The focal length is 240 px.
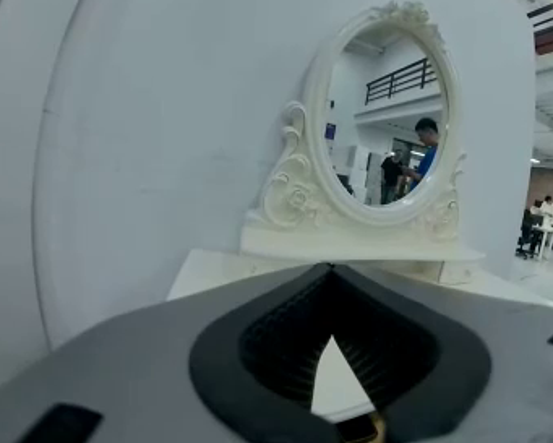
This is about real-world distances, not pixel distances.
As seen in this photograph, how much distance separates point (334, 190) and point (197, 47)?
52.9 centimetres

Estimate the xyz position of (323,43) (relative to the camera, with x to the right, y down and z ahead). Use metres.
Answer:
(0.112, -0.478, 0.536)

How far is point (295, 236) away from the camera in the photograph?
25.14 inches

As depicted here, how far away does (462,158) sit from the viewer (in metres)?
0.66

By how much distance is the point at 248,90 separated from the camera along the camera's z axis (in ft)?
1.89

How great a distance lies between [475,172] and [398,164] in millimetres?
370

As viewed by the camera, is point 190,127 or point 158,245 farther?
point 158,245

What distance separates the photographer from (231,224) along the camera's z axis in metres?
0.68

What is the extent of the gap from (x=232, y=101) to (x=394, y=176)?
526 millimetres

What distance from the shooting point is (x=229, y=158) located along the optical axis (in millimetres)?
626

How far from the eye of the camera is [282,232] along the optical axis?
64.4 centimetres

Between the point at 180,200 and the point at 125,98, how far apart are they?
303mm

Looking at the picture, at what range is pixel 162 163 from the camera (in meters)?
0.61

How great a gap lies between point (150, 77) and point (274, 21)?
36.7 cm

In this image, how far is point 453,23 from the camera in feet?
1.78

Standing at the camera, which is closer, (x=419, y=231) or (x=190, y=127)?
(x=190, y=127)

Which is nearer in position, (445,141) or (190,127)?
(190,127)

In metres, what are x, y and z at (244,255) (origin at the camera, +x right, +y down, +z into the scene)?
(-0.068, 0.072, 0.540)

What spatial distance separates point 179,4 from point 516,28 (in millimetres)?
1482

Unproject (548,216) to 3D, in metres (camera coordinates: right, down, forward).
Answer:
(5.577, 0.381, 3.347)

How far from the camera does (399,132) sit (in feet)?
2.15
